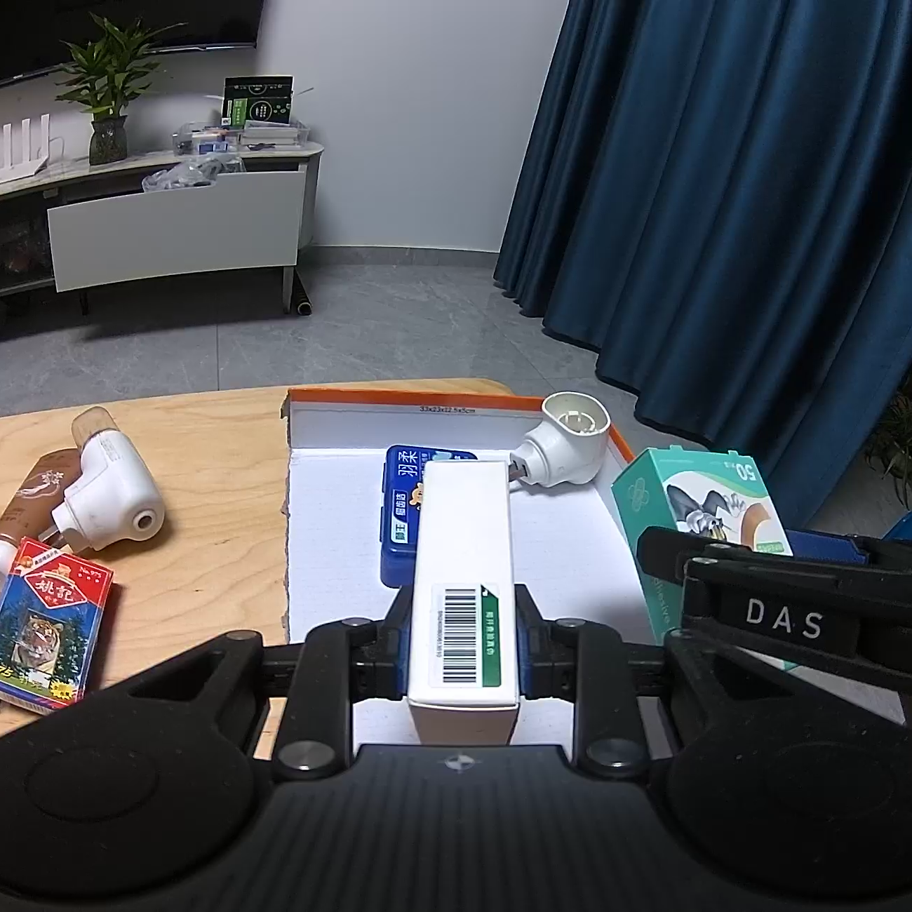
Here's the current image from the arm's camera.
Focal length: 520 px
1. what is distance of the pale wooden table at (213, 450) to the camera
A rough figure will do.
about 34 cm
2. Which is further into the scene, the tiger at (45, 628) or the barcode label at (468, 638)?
the tiger
